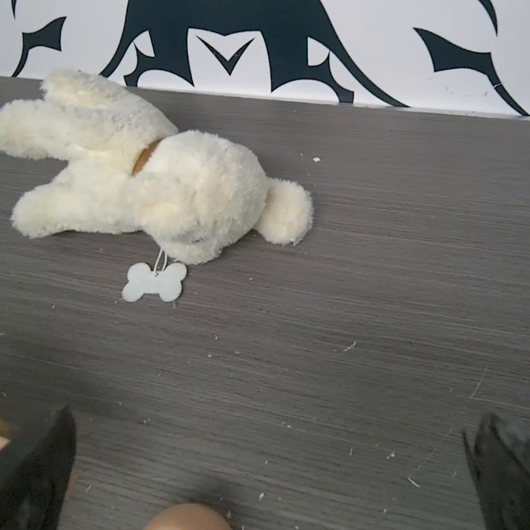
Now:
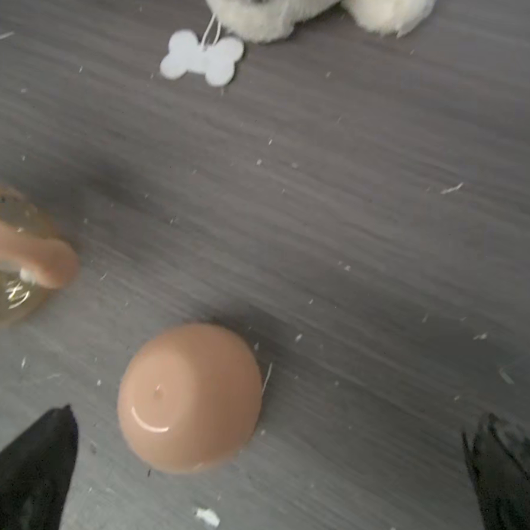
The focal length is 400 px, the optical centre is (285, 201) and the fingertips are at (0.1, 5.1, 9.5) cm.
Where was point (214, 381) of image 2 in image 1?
out of view
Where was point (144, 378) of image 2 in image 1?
out of view
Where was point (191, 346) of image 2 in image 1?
[181, 523]
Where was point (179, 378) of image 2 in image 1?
out of view
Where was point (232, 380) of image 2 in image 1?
out of view
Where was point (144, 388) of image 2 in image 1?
out of view
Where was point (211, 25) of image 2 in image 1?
[160, 256]
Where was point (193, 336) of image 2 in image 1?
[180, 514]
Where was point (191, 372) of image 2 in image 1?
out of view
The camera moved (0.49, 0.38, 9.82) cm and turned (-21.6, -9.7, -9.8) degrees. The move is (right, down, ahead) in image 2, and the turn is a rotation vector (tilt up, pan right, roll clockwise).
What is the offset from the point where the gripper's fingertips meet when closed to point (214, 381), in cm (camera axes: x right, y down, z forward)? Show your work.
Match in image 1: out of view, so can't triangulate
Depth by eye ≈ 15.9 cm
Right of the camera ≈ -2.8 cm
Down from the camera ≈ 6.7 cm
From the fingertips = (right, down, depth) - fingertips = (-2.8, 6.7, 15.9) - (0.1, 5.1, 9.5) = (-2.9, 1.6, 6.4) cm
Would the fingertips close on that exact spot? no
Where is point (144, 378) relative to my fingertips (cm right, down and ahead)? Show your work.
Match in image 1: out of view, so can't triangulate
Depth by eye ≈ 15.4 cm
Right of the camera ≈ -5.4 cm
Down from the camera ≈ 6.4 cm
From the fingertips = (right, down, depth) - fingertips = (-5.4, 6.4, 15.4) - (0.1, 5.1, 9.5) = (-5.5, 1.3, 5.9) cm
Would the fingertips close on that exact spot? no
